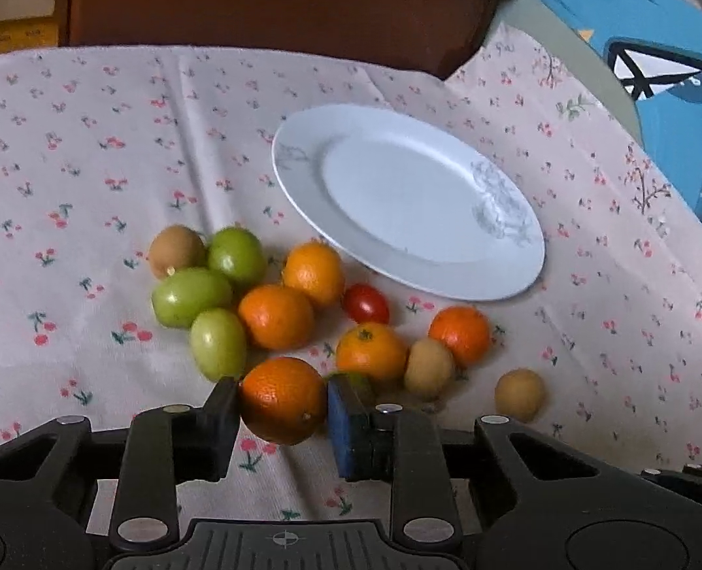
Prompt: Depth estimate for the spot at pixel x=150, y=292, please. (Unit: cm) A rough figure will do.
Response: 22 cm.

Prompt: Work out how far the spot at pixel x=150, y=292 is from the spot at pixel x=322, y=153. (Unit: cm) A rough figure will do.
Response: 17 cm.

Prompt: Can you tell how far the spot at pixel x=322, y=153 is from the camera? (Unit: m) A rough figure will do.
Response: 0.33 m.

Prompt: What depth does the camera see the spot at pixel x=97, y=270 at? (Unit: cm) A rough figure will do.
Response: 21 cm.

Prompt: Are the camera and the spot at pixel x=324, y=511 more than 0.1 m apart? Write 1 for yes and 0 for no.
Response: 1

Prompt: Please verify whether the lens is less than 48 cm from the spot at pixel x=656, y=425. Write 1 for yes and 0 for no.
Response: 1

